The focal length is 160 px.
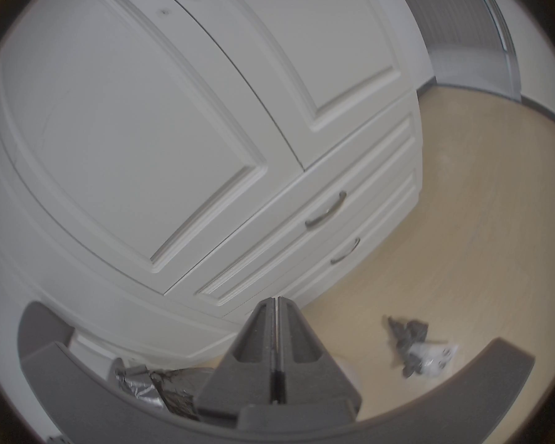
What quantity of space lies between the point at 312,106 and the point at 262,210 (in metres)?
0.193

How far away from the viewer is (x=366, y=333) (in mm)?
398

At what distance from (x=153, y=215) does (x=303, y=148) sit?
0.874 feet

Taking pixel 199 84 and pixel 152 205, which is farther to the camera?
pixel 152 205

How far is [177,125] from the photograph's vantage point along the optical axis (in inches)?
6.62

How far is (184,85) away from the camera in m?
0.144

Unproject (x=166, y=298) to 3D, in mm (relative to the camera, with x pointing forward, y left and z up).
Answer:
(300, 251, -177)

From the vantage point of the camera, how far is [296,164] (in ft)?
0.851

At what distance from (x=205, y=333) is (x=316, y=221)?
0.488m

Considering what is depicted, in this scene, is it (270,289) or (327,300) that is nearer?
(270,289)

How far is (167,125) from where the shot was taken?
0.163 m

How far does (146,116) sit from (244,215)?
0.211m

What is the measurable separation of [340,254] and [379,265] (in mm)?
197

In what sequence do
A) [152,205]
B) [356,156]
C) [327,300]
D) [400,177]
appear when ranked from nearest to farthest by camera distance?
[152,205] → [356,156] → [400,177] → [327,300]

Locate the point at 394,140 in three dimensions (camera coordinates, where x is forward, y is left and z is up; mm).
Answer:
(307, -281, 192)

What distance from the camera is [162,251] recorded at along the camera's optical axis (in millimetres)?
247

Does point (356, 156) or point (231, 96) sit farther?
point (356, 156)

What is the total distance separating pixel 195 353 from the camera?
0.492 metres

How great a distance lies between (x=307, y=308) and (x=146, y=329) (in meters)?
0.543

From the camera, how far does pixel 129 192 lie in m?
0.180

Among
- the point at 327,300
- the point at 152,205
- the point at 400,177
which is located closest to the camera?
the point at 152,205

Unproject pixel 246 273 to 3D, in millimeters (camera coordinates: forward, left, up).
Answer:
(340, 67, -113)

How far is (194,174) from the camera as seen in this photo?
20.9cm
